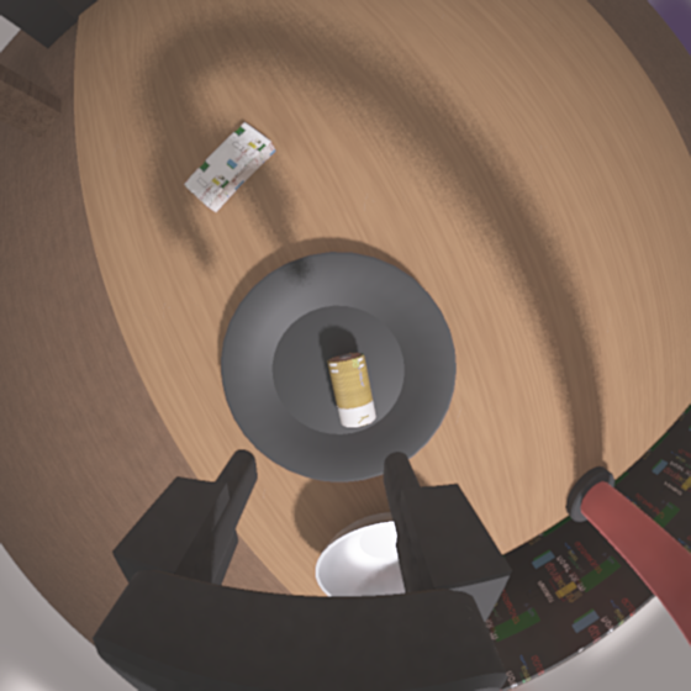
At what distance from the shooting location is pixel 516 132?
257 mm

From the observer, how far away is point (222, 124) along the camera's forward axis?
10.16 inches

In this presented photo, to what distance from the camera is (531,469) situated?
315mm

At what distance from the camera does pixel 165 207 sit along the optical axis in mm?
272

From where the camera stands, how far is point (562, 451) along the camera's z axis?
0.312 m

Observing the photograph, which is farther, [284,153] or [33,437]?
[33,437]

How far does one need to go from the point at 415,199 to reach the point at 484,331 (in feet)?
0.490

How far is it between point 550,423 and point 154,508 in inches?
15.34

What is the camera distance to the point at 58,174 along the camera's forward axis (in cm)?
80.6

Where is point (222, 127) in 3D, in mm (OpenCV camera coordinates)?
(-135, -240, 259)

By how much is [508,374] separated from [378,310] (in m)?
0.160

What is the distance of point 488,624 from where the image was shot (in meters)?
0.323

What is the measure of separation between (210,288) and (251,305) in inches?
2.23

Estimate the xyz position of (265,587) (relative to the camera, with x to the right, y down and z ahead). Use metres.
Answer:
(-0.371, 1.130, 1.081)

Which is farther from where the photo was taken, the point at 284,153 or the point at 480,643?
the point at 284,153

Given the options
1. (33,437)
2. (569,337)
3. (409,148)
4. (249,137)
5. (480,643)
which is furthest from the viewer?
(33,437)

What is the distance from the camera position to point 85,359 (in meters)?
0.928
